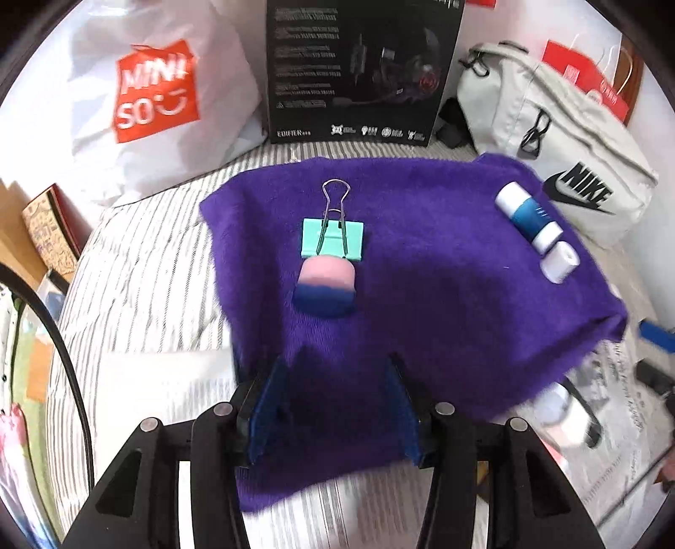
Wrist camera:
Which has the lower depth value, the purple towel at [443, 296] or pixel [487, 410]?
pixel [487, 410]
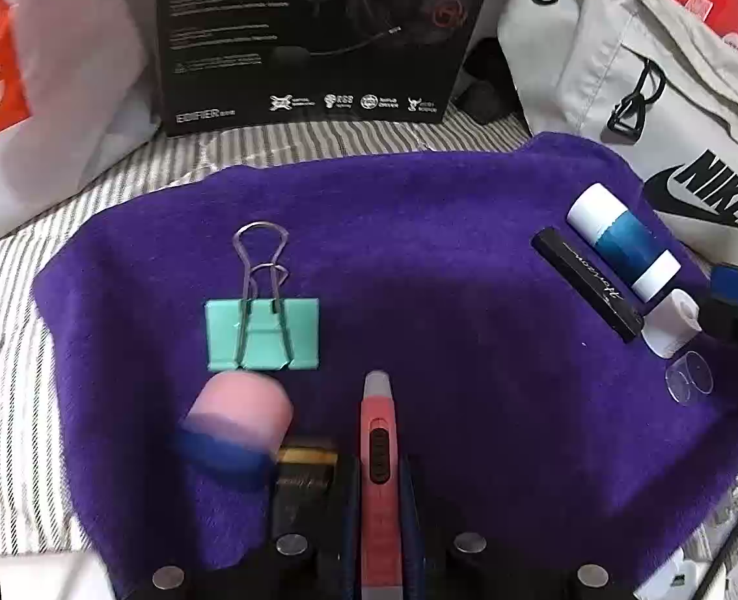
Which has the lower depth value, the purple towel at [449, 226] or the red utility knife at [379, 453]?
red utility knife
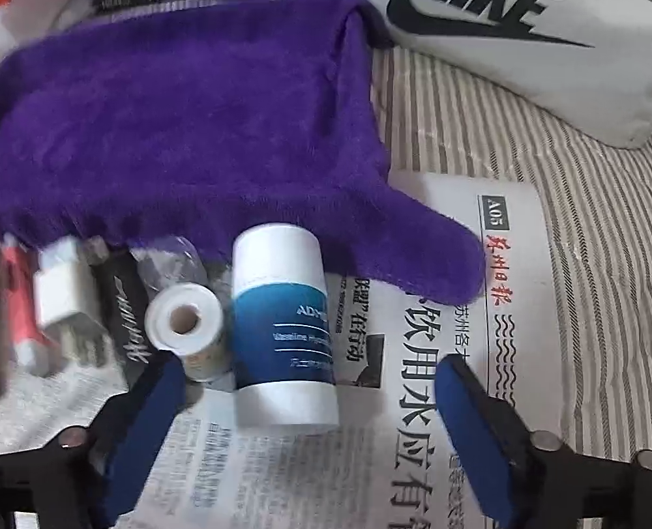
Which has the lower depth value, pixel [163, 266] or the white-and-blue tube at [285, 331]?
white-and-blue tube at [285, 331]
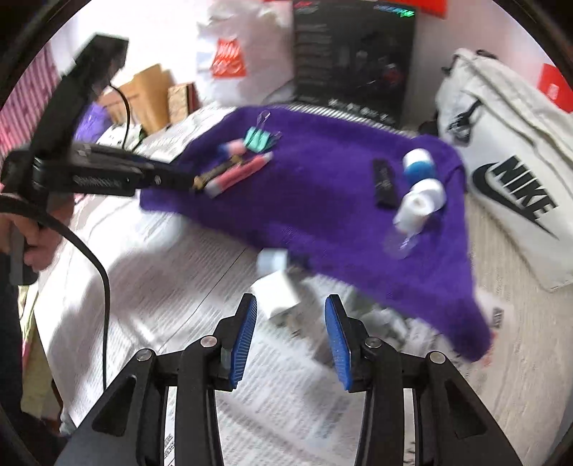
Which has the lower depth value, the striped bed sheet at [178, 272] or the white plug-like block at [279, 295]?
white plug-like block
